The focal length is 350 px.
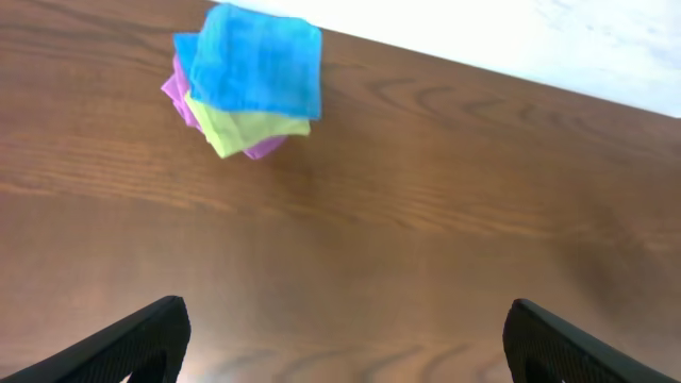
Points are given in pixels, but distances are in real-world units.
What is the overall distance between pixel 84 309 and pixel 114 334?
441 mm

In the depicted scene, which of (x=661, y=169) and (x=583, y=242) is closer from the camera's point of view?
(x=583, y=242)

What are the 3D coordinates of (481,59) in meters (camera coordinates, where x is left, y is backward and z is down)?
(-0.293, -0.728, -0.282)

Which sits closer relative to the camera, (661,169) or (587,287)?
(587,287)

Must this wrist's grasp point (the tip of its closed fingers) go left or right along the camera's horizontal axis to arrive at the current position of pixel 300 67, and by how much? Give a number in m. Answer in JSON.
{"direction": "left", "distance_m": 0.053}

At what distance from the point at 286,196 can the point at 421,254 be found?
235mm

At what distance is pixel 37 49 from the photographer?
0.470m

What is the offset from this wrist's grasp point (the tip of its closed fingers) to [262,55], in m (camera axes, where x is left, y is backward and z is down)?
(0.099, -0.329, -0.202)

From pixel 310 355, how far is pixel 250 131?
0.311m

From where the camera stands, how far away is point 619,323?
640 millimetres

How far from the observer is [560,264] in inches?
25.10

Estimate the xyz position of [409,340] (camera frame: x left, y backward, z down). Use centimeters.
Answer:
(-9.8, -51.3, 22.1)

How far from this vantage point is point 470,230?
1.966 ft

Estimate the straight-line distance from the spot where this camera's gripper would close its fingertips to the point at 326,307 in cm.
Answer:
41.7

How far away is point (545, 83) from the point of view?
78.1 cm

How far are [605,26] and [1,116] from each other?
989mm

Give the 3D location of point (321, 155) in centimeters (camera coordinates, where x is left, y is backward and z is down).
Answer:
(3.4, -55.3, -5.8)

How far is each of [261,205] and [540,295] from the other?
0.503m

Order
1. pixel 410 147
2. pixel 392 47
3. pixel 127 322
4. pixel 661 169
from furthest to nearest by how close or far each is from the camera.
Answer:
pixel 661 169 → pixel 392 47 → pixel 410 147 → pixel 127 322

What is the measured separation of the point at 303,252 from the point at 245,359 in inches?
6.17

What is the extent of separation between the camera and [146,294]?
0.429 meters

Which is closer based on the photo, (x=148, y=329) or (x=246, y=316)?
(x=148, y=329)

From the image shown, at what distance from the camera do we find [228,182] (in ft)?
1.633

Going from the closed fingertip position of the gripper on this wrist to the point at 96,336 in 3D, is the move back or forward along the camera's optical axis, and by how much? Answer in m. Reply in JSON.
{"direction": "back", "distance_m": 0.027}

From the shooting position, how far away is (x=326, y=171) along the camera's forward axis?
1.799ft

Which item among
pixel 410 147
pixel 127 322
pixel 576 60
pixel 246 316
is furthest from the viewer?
pixel 576 60

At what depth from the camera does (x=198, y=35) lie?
0.414 meters
